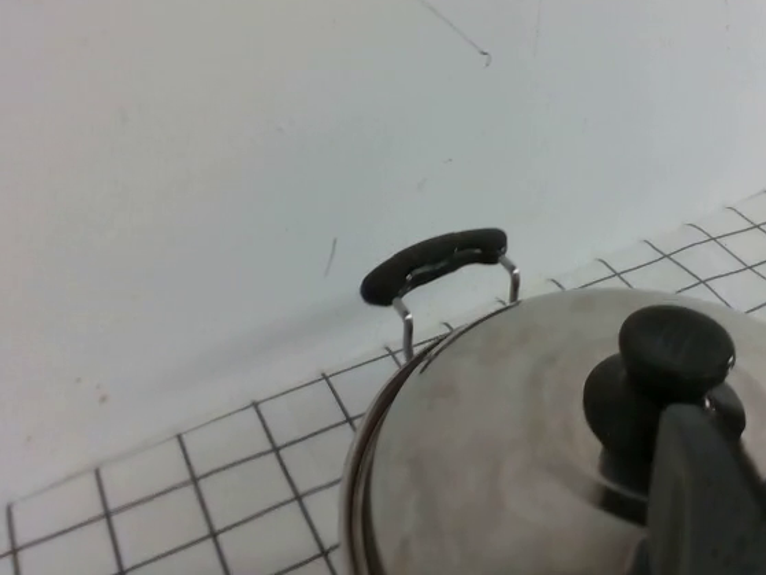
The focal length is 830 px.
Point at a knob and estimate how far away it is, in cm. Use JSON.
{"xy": [676, 351], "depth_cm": 27.0}
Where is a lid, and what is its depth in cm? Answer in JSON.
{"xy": [496, 478], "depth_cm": 28.1}
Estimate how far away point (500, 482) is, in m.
0.280
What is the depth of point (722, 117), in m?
0.652
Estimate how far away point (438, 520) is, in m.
0.277
